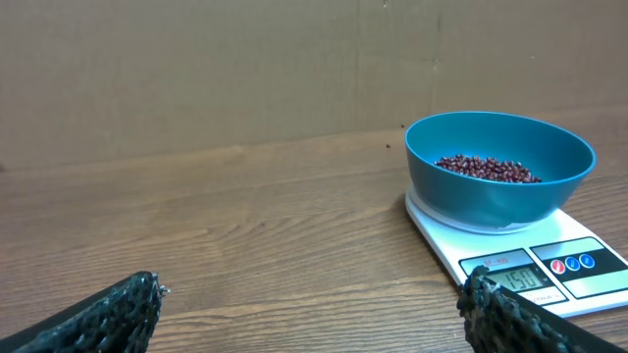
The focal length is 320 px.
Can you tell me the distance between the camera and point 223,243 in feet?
1.202

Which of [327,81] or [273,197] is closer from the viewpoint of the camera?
[273,197]

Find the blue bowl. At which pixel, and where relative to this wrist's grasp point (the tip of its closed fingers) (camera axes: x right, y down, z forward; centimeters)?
[500,191], offset (15.2, -2.2, 16.3)

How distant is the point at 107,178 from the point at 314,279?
0.417 metres

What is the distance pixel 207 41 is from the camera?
519 mm

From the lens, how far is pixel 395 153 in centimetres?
53.6

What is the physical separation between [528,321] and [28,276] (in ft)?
1.495

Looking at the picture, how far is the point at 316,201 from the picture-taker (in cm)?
43.0

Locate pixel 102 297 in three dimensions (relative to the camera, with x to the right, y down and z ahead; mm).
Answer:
(-50, 28, 74)

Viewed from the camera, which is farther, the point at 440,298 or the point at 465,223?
the point at 465,223

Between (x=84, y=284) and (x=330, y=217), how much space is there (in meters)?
0.273

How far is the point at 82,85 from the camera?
52.7 cm

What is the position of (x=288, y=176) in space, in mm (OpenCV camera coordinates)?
(-41, -1, 491)

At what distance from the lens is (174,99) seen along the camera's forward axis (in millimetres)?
556

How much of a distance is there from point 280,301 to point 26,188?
50.4 cm

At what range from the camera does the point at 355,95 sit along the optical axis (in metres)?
0.594

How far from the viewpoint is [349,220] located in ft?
1.277

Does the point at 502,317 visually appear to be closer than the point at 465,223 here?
Yes
